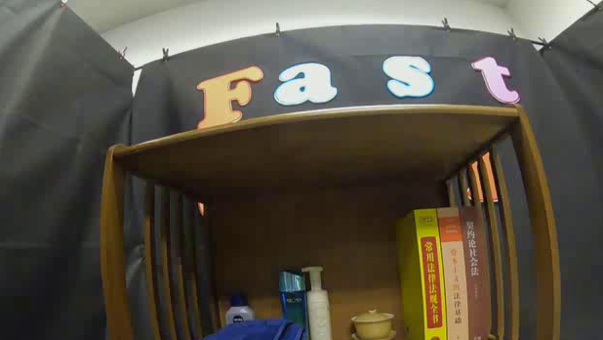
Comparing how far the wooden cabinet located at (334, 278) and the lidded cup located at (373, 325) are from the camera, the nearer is the lidded cup.
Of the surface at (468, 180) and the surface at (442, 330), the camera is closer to the surface at (442, 330).
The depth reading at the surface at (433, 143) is 53.1 centimeters.
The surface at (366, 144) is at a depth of 53.5 centimeters.
